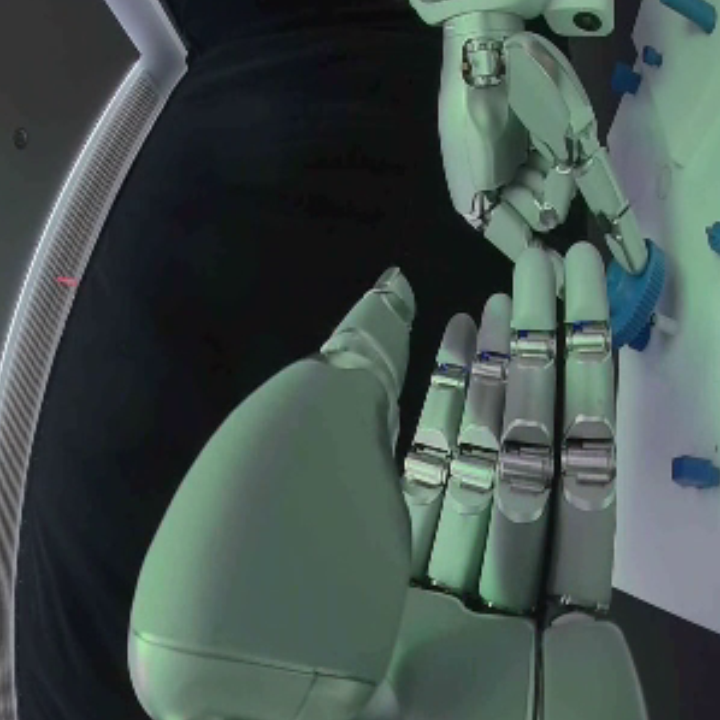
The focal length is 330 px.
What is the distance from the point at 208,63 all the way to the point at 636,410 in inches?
67.79

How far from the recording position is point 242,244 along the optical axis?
0.785 metres

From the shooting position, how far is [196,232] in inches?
33.52

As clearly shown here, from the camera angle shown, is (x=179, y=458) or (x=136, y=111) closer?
(x=179, y=458)

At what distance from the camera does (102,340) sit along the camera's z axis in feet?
2.834

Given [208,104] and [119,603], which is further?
[208,104]

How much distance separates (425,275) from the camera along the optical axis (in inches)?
25.28

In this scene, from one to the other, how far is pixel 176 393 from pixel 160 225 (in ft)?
1.649

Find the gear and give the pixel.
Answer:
(636, 285)

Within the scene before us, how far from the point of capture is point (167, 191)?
963mm

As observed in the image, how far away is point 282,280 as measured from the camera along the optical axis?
2.366 feet

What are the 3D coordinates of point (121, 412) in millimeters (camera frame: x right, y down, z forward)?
(-655, 104, 758)

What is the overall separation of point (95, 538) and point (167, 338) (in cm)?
50.2

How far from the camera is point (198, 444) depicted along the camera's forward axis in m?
0.665

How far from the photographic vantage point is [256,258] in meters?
0.759

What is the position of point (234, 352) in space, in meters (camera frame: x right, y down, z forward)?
(-0.279, -0.016, 0.704)

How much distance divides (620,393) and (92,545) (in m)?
1.133
